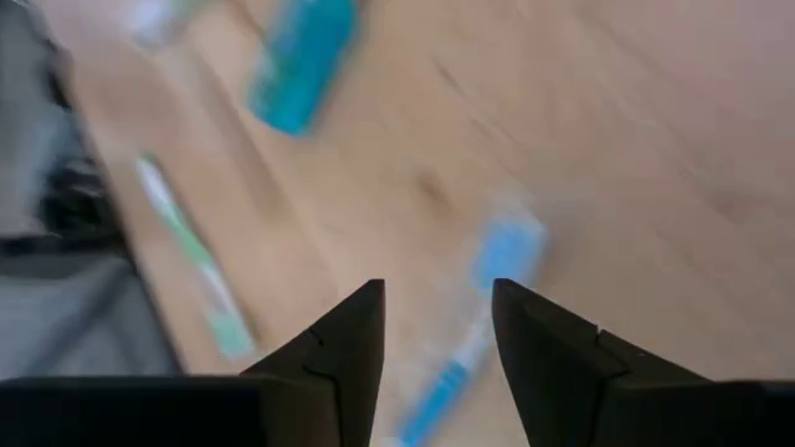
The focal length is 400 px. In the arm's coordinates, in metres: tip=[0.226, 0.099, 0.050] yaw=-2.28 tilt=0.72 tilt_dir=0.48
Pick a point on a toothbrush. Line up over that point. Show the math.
Toothbrush: at (221, 312)
Spot straight below the gripper: (517, 263)
Gap right in the picture ~ -0.202 m
Gap up in the picture ~ -0.059 m
Picture right, in the arm's axes = (cos(yaw), sin(yaw)) = (cos(-2.28), sin(-2.28)) = (-0.651, -0.759)
Picture up, in the arm's axes = (-sin(yaw), cos(yaw)) = (0.759, -0.651)
Move = gap right * picture right + gap up * picture up = -0.202 * (-0.651, -0.759) + (-0.059) * (0.759, -0.651) = (0.087, 0.192) m
New position = tip + move = (0.226, 0.099) + (0.087, 0.192) = (0.313, 0.291) m
Distance to move = sqrt(0.087**2 + 0.192**2) = 0.211 m
Lined up to begin with (within 0.02 m)? 0.211 >= 0.02, so no
